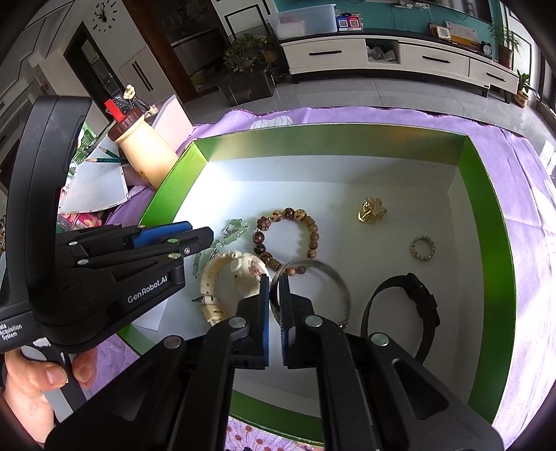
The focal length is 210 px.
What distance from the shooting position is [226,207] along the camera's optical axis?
0.790ft

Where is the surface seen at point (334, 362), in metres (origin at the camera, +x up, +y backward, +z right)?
(-0.042, -0.055, 0.019)

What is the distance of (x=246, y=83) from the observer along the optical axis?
1315 millimetres

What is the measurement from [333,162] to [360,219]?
5.8 cm

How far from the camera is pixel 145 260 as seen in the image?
9.0 centimetres

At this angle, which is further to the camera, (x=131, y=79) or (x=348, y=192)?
(x=131, y=79)

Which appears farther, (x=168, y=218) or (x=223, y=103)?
(x=223, y=103)

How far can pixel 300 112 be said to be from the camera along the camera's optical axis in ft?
1.020

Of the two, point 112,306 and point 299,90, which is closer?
point 112,306

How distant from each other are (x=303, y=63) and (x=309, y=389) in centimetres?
172.7

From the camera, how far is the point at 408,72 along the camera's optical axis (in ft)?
3.368

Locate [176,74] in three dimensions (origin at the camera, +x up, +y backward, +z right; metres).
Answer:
(1.761, -1.817, -1.146)

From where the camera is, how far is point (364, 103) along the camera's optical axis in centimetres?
103.7

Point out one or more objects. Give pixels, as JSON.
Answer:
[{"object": "green box", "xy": [493, 221]}, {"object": "silver bangle", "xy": [333, 277]}, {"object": "wooden bead bracelet", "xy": [288, 236]}]

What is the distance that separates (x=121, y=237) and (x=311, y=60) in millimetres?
1651

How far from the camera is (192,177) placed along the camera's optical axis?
221mm

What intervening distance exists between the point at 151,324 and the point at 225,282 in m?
0.097

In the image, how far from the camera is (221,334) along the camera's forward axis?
69mm
